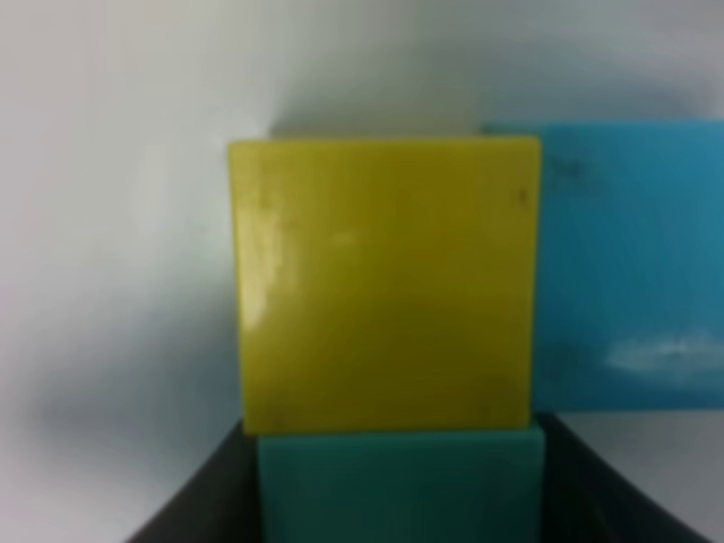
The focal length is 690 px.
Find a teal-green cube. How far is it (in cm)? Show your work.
Location: (399, 488)
Opposite edges: (259, 483), (542, 483)
Span in the image = 542 - 259 = 283 px
Real span ~ 4.1 cm
Distance = focal length * real span / span in the image = 690 * 4.1 / 283 = 10.0 cm
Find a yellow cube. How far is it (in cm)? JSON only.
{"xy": [385, 283], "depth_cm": 9.3}
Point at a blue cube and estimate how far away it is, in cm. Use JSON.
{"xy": [628, 266], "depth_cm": 9.4}
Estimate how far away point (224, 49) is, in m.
0.122
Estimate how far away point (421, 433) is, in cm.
9.7
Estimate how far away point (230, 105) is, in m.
0.123
